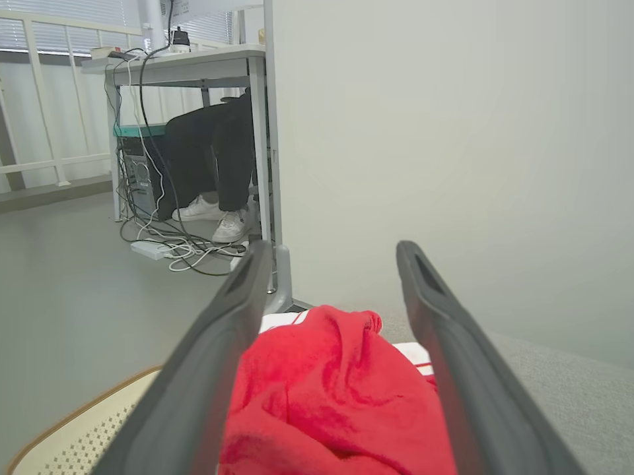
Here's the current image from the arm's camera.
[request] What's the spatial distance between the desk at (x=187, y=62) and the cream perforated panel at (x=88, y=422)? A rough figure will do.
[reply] 996 mm
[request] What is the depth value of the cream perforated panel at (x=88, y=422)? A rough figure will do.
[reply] 562 mm
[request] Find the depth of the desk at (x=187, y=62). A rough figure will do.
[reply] 1044 mm
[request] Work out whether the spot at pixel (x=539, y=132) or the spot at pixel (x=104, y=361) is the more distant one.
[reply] the spot at pixel (x=104, y=361)
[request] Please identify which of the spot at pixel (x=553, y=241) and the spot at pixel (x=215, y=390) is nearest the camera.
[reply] the spot at pixel (x=215, y=390)
